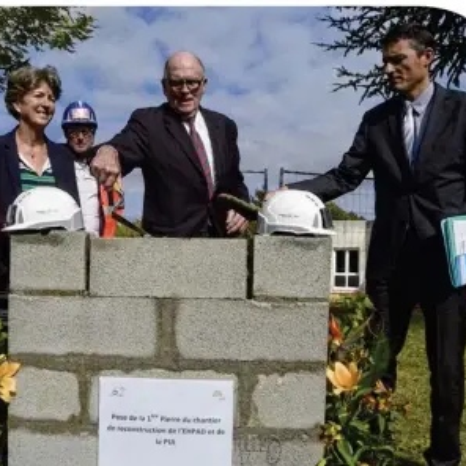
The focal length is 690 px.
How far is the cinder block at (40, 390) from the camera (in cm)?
263.9
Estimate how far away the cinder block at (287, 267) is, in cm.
252.5
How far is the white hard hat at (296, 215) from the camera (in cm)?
254.7
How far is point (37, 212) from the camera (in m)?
2.602
